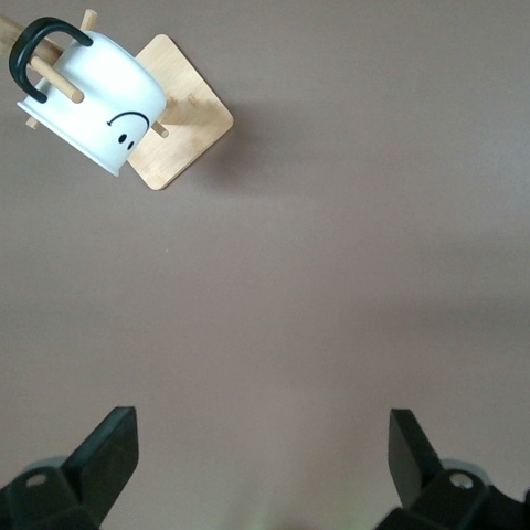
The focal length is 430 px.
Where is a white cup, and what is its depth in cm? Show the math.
Pixel: (124, 102)
Edge pixels: (51, 130), (114, 42)
Size in the image = √((114 - 51)² + (130 - 42)²) = 108 px
Real size ≈ 8.7 cm
Distance = focal length × real size / size in the image = 430 × 8.7 / 108 = 34.6 cm
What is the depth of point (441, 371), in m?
0.64
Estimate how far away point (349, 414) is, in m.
0.67
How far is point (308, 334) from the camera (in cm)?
65.2
